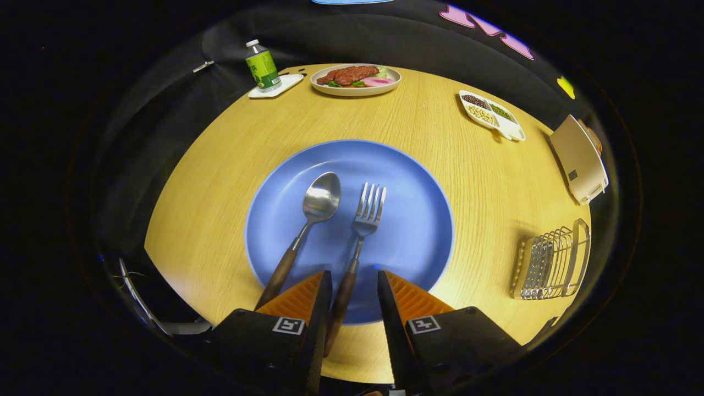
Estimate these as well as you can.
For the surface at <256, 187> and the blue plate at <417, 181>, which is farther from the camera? the surface at <256, 187>
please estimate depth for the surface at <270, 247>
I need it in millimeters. approximately 179 millimeters
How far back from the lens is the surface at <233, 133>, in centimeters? approximately 29.5 centimeters
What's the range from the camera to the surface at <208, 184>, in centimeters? approximately 24.4 centimeters
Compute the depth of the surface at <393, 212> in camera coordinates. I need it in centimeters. approximately 19.3 centimeters
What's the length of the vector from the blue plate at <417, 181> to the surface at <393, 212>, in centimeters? approximately 4.9 centimeters
